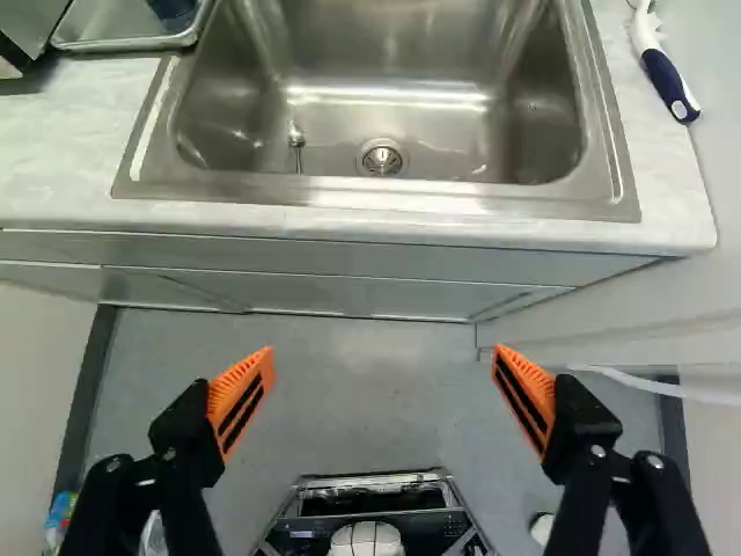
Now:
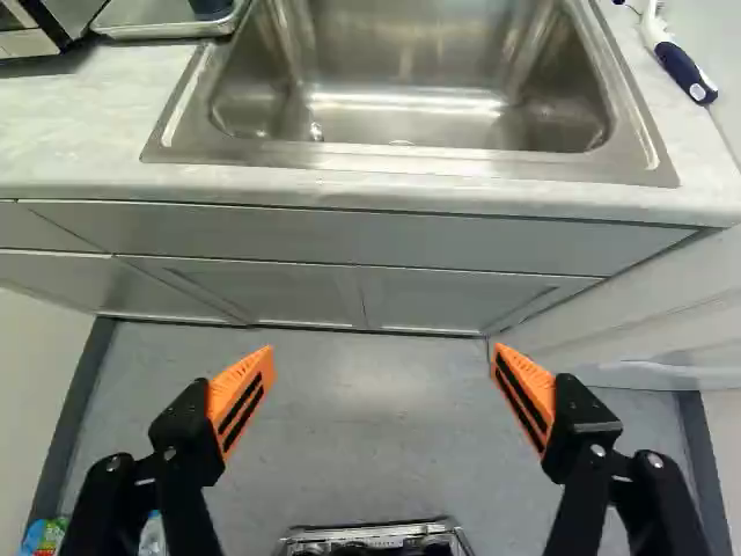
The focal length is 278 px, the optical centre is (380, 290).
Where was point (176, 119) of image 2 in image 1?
[143, 149]
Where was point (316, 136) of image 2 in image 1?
[295, 137]
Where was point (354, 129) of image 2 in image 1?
[335, 126]
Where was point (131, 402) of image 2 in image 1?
[139, 384]
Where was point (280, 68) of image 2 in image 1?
[253, 68]
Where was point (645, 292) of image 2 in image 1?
[612, 305]
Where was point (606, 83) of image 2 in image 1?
[585, 99]
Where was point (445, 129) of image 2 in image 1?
[429, 125]
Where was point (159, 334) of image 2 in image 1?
[159, 319]
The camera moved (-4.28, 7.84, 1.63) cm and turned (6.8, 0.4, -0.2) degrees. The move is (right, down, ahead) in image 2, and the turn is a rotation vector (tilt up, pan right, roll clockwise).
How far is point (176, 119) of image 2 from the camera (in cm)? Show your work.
Match in image 1: (143, 149)
Lens distortion: small
Corrected for the turn = (143, 149) rotated by (-6.8, -0.4, 0.2) degrees = (152, 187)
Disparity in y = 187 - 119 = 68 px
Pixels from centre = 187 - 290 = -103 px
Depth = (focal length * move down - pixels from centre * move ahead) / disparity = (278 * 7.84 - (-103) * 1.63) / 68 = (2179.52 - (-167.89)) / 68 = 2347.41 / 68 = 34.5 cm
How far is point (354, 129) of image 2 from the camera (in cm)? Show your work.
Match in image 1: (335, 126)
Lens distortion: small
Corrected for the turn = (335, 126) rotated by (-6.8, -0.4, 0.2) degrees = (336, 167)
Disparity in y = 167 - 129 = 38 px
Pixels from centre = 167 - 290 = -123 px
Depth = (focal length * move down - pixels from centre * move ahead) / disparity = (278 * 7.84 - (-123) * 1.63) / 38 = (2179.52 - (-200.49)) / 38 = 2380.01 / 38 = 62.6 cm
